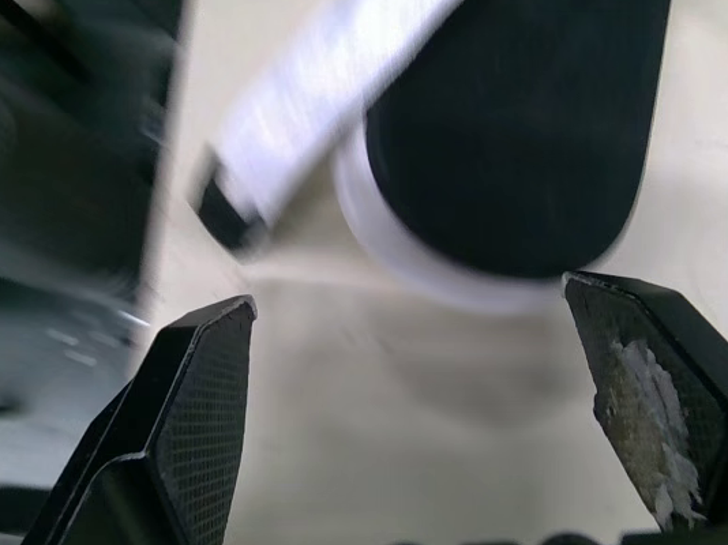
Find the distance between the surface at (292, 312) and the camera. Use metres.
Looks like 0.13 m.
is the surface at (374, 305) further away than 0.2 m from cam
No
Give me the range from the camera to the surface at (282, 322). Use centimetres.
That's 13 cm.
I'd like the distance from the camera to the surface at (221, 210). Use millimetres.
Approximately 126 mm.
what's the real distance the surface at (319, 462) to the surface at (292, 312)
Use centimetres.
The distance is about 3 cm.
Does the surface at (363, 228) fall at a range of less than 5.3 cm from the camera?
No
